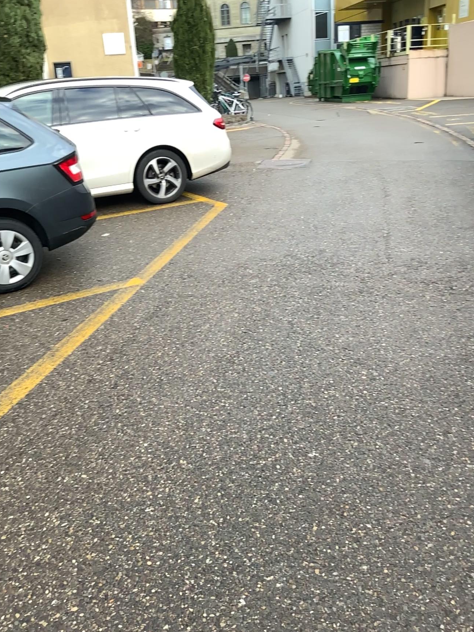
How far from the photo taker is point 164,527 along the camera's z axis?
85.6 inches

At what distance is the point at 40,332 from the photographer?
3.87 m

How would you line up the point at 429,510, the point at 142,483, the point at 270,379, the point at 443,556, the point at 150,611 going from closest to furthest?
the point at 150,611 < the point at 443,556 < the point at 429,510 < the point at 142,483 < the point at 270,379

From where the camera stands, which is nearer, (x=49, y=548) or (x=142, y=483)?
(x=49, y=548)

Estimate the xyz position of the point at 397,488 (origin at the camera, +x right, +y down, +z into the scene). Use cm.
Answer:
(63, 68, 230)

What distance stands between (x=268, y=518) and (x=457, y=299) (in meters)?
2.43

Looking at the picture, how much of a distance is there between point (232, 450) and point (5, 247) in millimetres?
2769

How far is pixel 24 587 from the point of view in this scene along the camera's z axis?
1.95 m

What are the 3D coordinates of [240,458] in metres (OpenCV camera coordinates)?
(0.02, 0.62, 2.53)

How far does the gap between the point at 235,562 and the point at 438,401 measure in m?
1.38

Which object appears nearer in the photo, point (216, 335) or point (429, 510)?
point (429, 510)

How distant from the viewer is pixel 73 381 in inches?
127

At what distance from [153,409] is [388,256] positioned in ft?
8.82

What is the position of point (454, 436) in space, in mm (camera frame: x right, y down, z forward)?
(965, 535, 2595)

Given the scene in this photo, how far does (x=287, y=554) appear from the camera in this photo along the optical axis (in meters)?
2.02

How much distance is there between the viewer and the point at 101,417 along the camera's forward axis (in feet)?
9.44

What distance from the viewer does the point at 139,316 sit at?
158 inches

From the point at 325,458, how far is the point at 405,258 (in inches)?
105

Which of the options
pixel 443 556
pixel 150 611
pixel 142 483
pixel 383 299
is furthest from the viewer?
pixel 383 299

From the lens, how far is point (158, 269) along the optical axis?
4.93 meters

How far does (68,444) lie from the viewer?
2672 mm

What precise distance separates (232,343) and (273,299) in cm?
73

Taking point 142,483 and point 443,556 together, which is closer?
point 443,556
